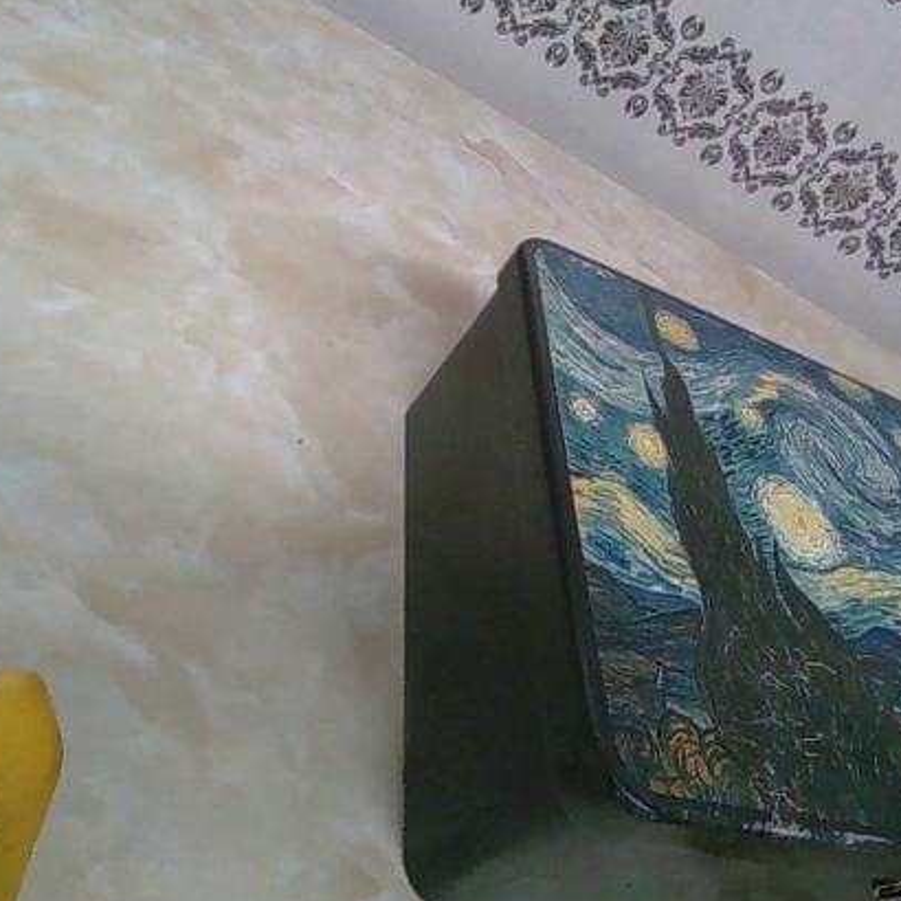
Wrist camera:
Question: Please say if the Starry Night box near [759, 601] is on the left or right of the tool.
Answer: right

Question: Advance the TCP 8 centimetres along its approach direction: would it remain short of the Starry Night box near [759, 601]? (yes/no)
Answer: yes

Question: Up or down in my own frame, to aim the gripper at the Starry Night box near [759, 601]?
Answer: down

